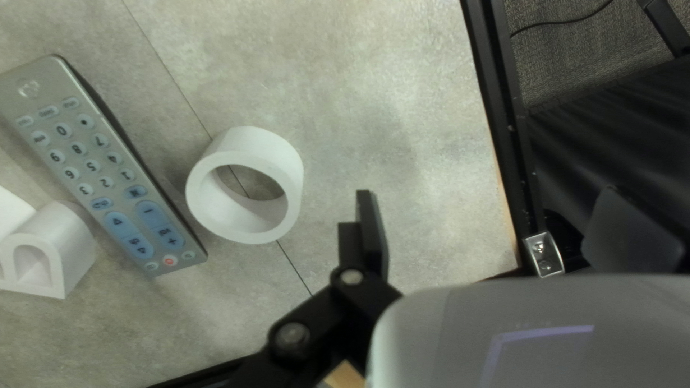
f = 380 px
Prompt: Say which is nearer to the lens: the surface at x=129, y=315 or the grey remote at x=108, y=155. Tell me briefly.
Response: That would be the grey remote at x=108, y=155.

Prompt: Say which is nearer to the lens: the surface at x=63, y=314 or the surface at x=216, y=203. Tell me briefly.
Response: That would be the surface at x=216, y=203.

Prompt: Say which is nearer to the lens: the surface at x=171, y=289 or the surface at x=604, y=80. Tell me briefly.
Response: That would be the surface at x=171, y=289.

